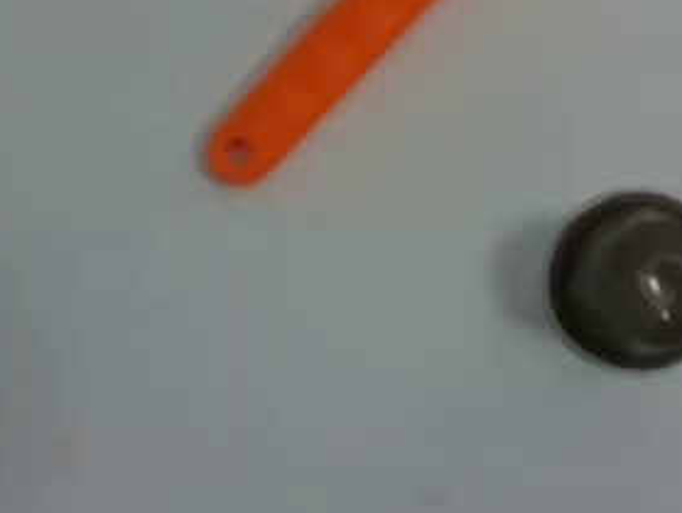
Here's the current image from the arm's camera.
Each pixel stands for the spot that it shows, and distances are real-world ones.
Between the point at x=342, y=123 and the point at x=241, y=337, the distance is 46 mm.
The point at x=570, y=11 and the point at x=504, y=438 sit about 84 mm from each other.
The point at x=504, y=438 sits 289 mm from the camera.
The camera's distance to the point at x=185, y=153 comes out to 292 mm.
Seen from the camera, the point at x=38, y=450 lies at a depth of 289 mm.
